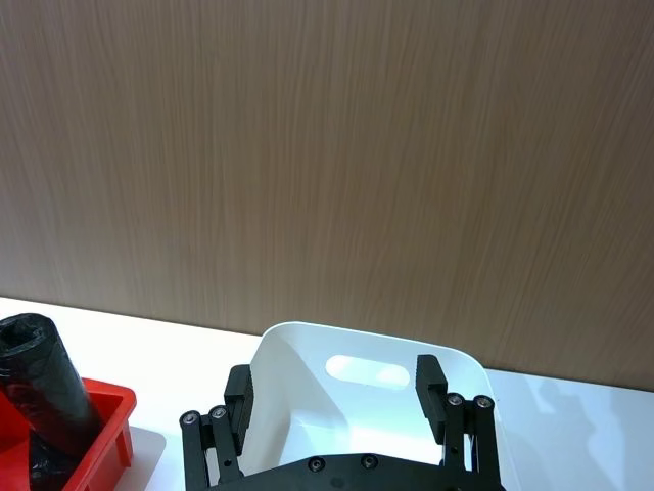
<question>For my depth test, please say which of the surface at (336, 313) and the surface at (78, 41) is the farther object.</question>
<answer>The surface at (336, 313).</answer>
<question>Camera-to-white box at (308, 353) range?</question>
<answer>0.374 m.</answer>
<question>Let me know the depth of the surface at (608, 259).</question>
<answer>0.413 m.</answer>
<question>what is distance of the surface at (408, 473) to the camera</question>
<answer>0.105 m.</answer>
